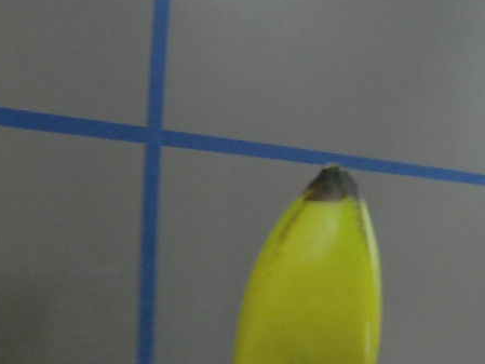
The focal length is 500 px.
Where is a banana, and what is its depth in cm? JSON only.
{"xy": [307, 341], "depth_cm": 12.7}
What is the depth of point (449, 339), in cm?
42.6
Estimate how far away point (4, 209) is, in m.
0.266
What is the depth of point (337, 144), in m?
0.378
